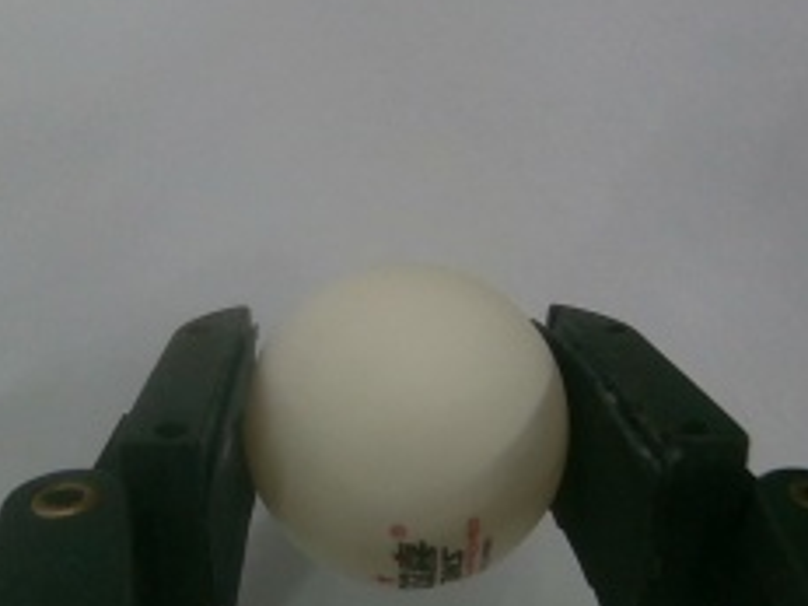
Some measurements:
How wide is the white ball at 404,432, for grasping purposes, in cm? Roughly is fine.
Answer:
3 cm
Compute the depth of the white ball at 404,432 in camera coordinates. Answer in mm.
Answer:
67 mm
